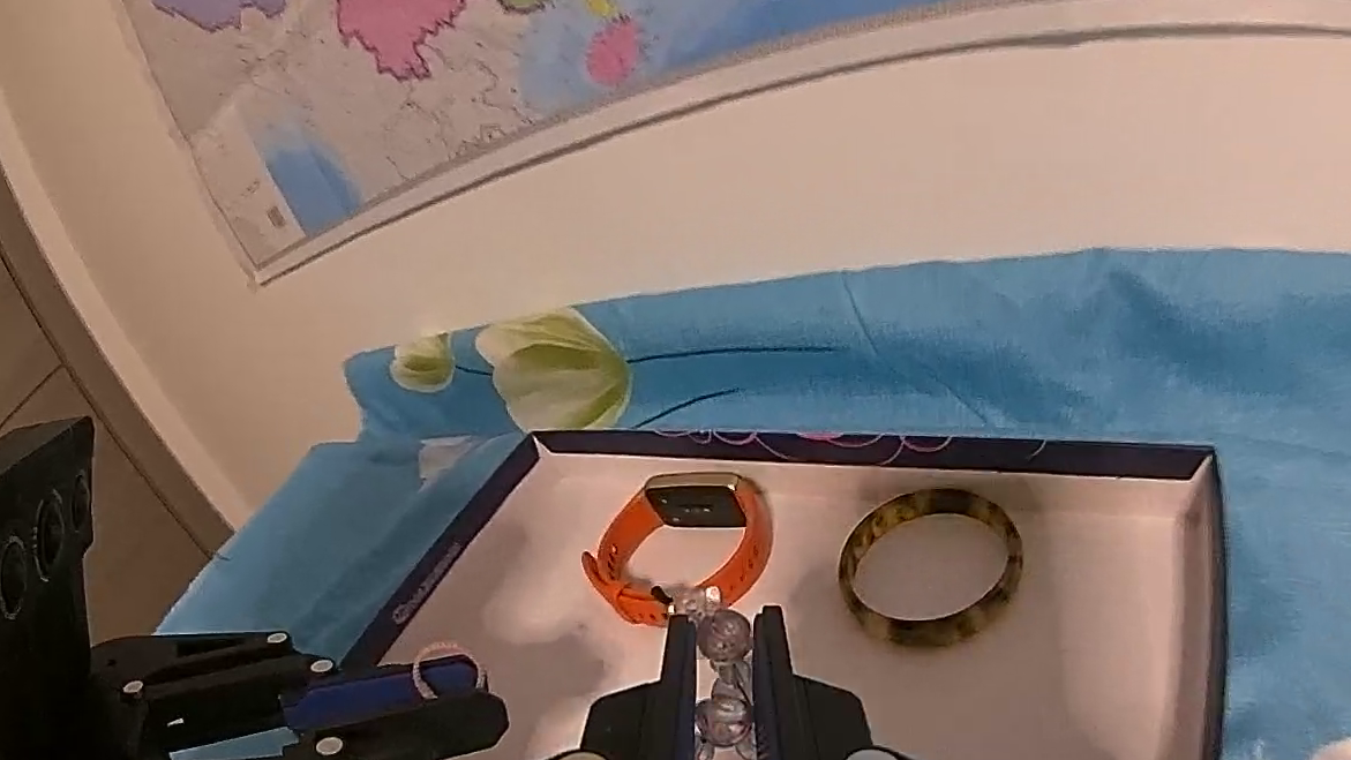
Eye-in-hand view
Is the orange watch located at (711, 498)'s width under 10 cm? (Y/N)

Y

